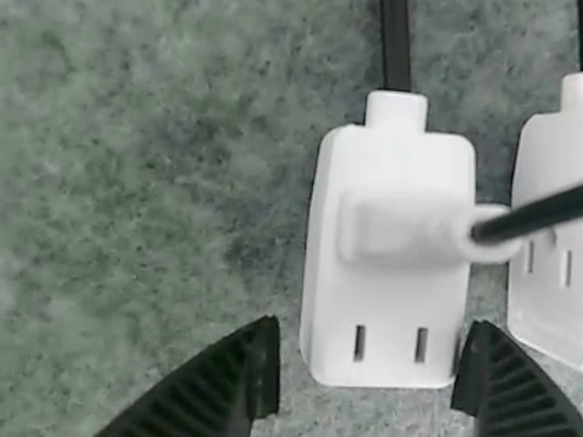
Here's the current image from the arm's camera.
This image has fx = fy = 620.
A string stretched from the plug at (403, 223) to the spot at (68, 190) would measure 3 inches.
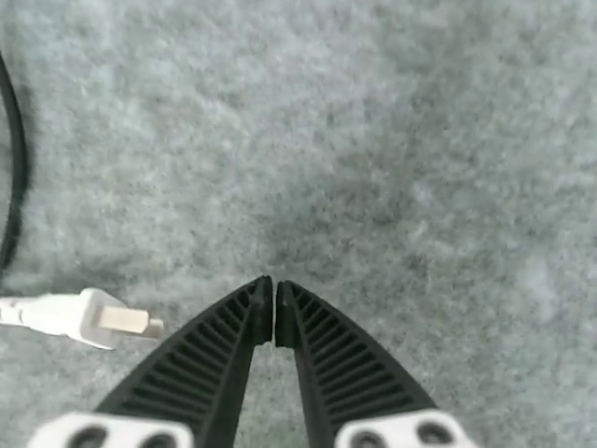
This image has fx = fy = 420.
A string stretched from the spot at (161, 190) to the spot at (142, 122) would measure 1 inch.
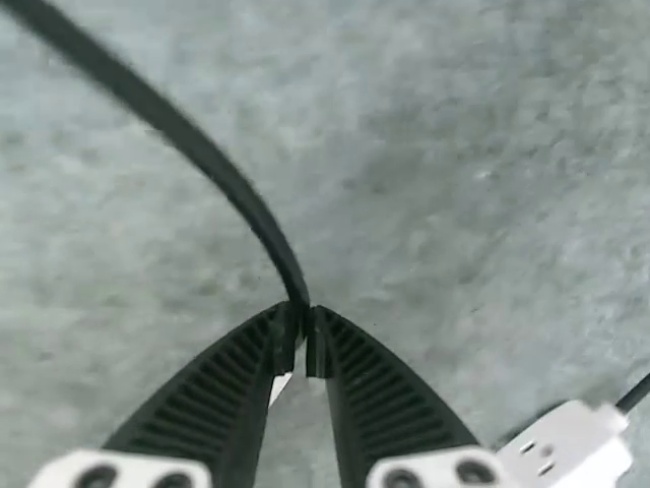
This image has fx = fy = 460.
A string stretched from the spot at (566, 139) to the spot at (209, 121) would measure 5 inches.
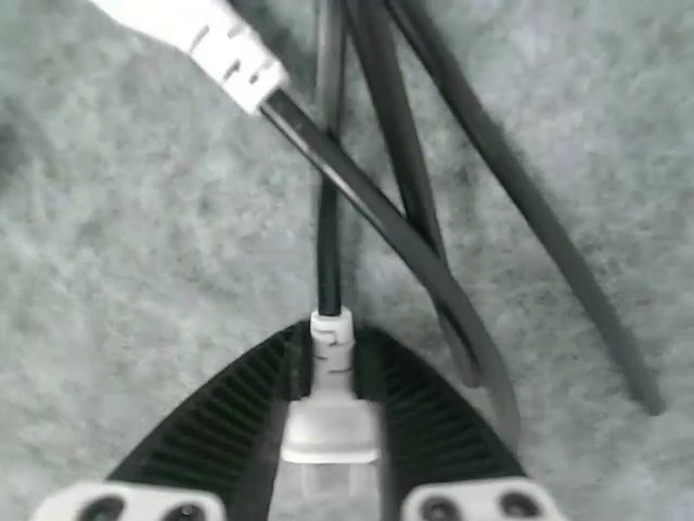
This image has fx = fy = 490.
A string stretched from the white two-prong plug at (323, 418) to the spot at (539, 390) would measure 2 inches.
